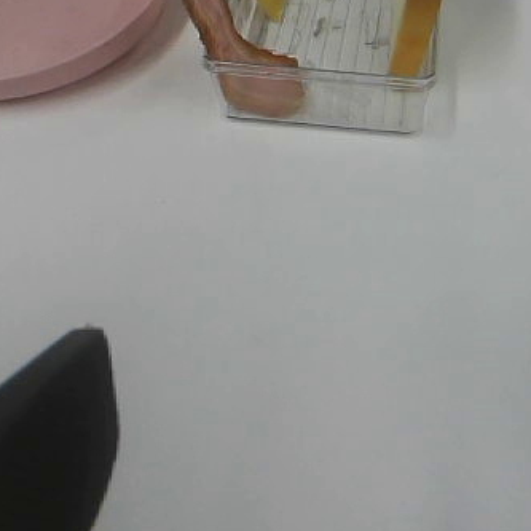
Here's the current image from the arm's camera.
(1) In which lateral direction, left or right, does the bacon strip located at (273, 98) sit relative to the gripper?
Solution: The answer is left.
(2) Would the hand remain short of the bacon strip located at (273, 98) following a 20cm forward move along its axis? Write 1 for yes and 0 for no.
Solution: 1
